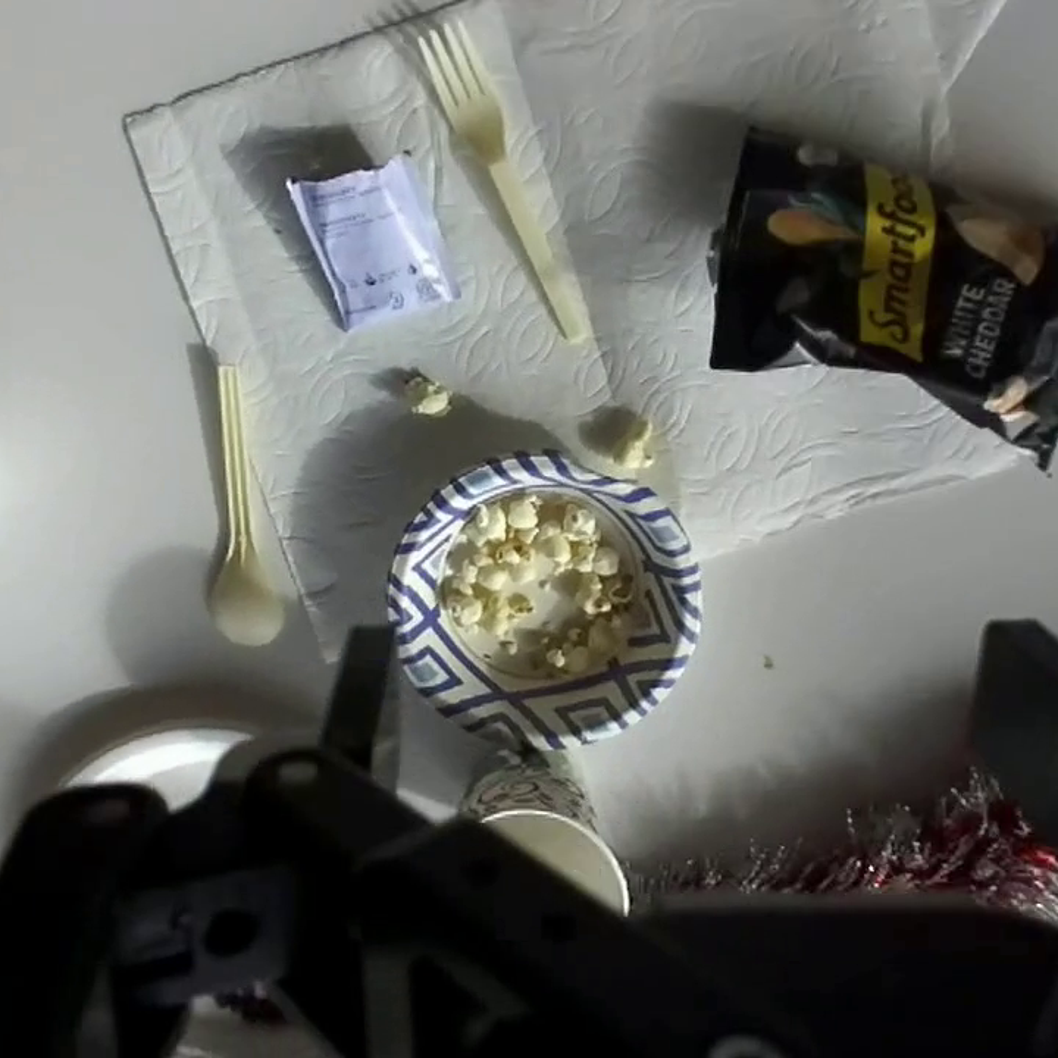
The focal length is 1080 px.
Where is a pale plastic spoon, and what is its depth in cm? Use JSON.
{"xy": [238, 507], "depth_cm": 54.7}
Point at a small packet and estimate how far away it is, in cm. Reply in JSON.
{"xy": [376, 244], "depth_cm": 50.2}
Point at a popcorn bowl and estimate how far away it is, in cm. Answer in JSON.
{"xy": [664, 560], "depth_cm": 51.5}
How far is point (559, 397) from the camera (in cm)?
52.8
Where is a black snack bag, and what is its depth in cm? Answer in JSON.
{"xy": [900, 279], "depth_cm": 44.7}
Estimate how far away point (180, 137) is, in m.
0.51
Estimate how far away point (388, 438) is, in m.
0.54
